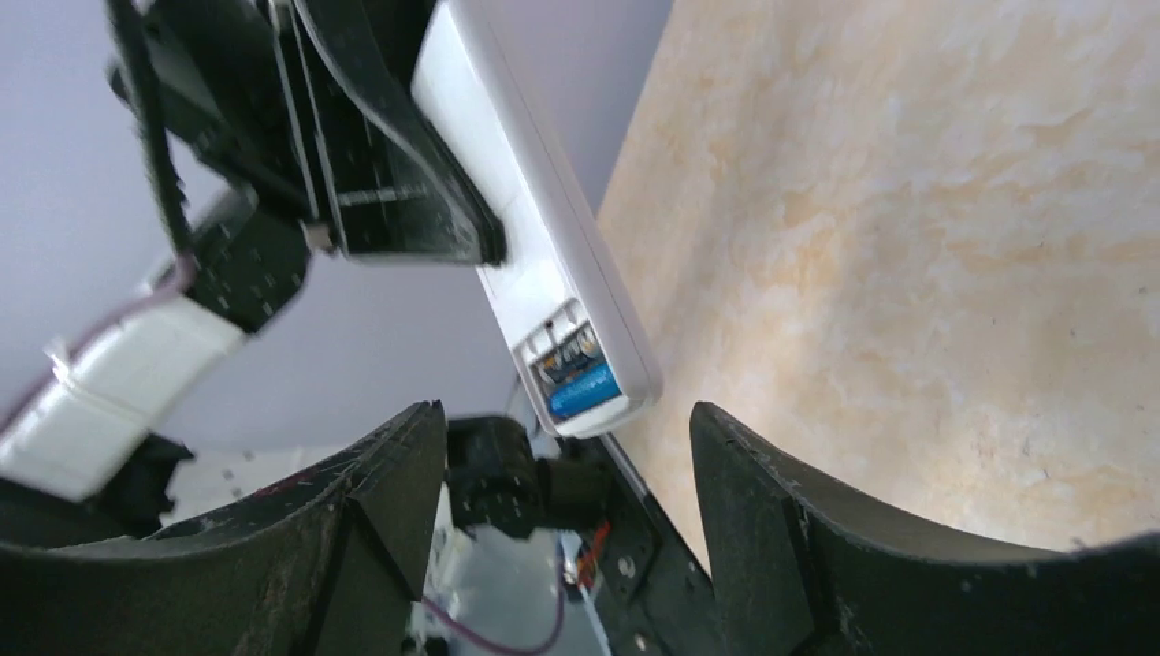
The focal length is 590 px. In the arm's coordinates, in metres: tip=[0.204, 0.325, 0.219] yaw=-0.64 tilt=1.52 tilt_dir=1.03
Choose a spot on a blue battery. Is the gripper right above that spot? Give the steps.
Blue battery: at (594, 388)
Going straight down, the gripper lands at: (1034, 522)
Error right in the image ~ -0.005 m
Error up in the image ~ 0.012 m
Image right, in the arm's axes = (cos(yaw), sin(yaw)) = (cos(-0.64), sin(-0.64)) = (0.802, -0.597)
Image up, in the arm's axes = (-sin(yaw), cos(yaw)) = (0.597, 0.802)
Move = error right * image right + error up * image up = -0.005 * (0.802, -0.597) + 0.012 * (0.597, 0.802) = (0.003, 0.013) m
Target = tip + move = (0.204, 0.325) + (0.003, 0.013) = (0.207, 0.338) m
Distance to move = sqrt(0.003**2 + 0.013**2) = 0.013 m
Lined up (within 0.02 m)? 0.013 < 0.02, so yes
